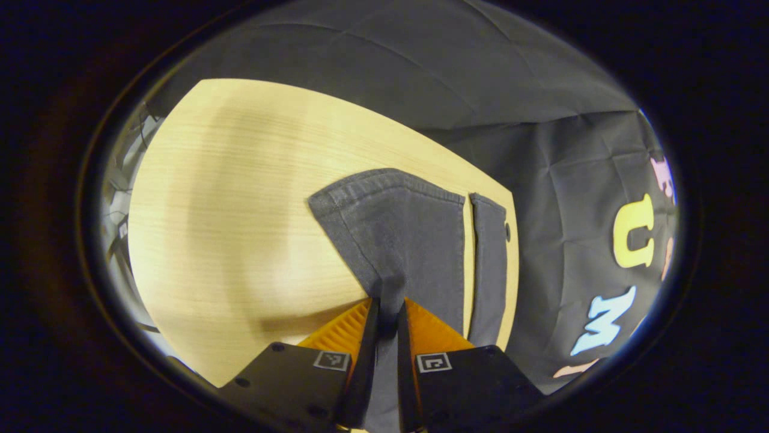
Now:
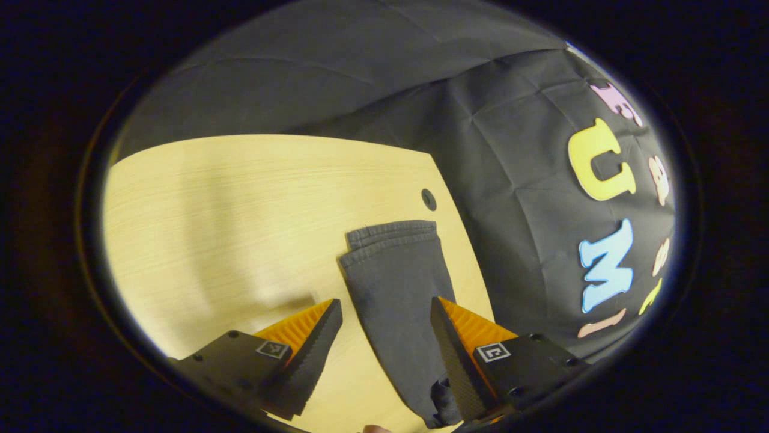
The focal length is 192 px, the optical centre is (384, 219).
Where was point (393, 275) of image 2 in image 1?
[485, 283]
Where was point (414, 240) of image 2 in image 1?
[498, 262]
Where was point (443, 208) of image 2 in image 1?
[513, 242]
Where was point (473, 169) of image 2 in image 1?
[537, 213]
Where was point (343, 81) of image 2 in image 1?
[454, 102]
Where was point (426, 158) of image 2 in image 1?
[509, 196]
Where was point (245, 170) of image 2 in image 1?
[434, 182]
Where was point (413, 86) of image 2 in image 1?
[508, 123]
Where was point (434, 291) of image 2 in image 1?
[496, 302]
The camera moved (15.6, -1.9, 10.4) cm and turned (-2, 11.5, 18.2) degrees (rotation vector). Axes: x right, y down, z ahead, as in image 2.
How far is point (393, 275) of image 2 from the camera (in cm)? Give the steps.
Match in image 1: (485, 283)
Lens distortion: too large to triangulate
Depth ~ 27.2 cm
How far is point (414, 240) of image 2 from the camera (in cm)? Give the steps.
Match in image 1: (498, 262)
Lens distortion: too large to triangulate
Depth ~ 34.1 cm
